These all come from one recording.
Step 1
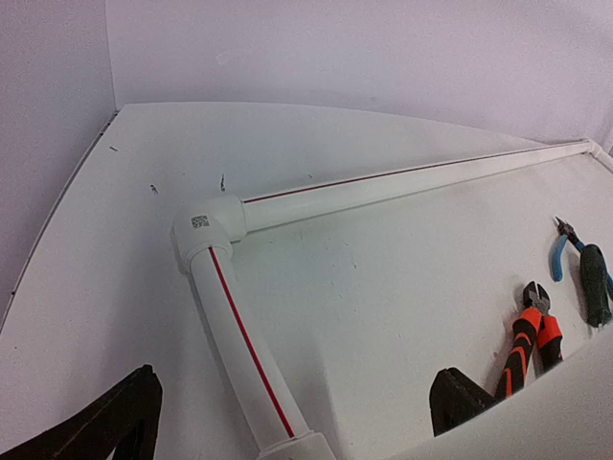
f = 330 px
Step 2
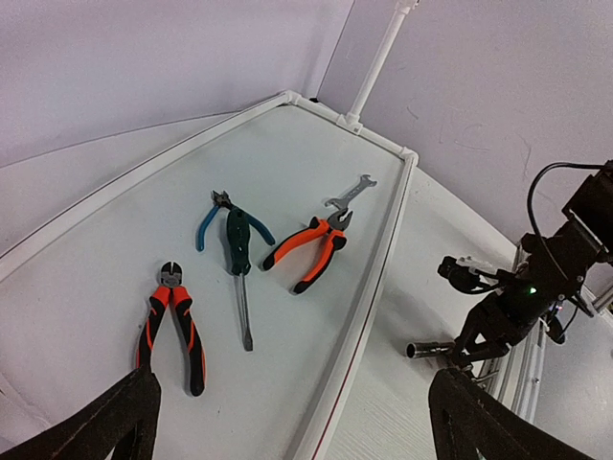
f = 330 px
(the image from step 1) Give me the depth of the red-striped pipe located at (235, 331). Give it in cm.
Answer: 15.8 cm
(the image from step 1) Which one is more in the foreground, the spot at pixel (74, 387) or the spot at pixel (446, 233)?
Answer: the spot at pixel (74, 387)
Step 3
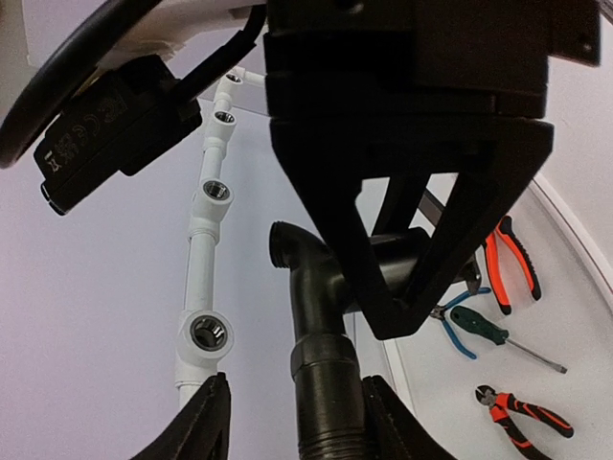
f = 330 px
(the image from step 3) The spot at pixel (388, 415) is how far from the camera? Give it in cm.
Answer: 6.8 cm
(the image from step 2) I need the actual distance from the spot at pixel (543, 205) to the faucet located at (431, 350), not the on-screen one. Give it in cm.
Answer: 58.1 cm
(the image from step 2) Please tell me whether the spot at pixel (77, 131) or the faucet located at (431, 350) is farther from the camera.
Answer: the spot at pixel (77, 131)
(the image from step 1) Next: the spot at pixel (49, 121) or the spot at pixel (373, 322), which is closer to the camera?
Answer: the spot at pixel (373, 322)
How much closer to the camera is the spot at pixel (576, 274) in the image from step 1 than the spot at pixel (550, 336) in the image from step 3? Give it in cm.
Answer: 4.4 cm
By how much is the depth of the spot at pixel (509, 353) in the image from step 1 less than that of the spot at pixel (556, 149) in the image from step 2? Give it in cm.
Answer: 41.7 cm
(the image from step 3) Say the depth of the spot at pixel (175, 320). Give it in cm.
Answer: 58.8 cm
